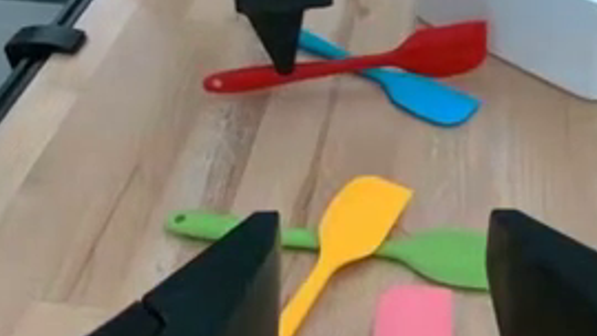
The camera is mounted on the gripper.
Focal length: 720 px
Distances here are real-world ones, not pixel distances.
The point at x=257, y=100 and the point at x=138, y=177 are 105 millimeters apart.
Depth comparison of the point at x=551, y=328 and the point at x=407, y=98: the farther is the point at x=407, y=98.
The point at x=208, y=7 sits 613 millimeters from the camera.
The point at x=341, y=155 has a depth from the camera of 477 millimeters.
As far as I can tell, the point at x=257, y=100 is 519 millimeters from the camera.
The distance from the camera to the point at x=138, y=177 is 470 millimeters.
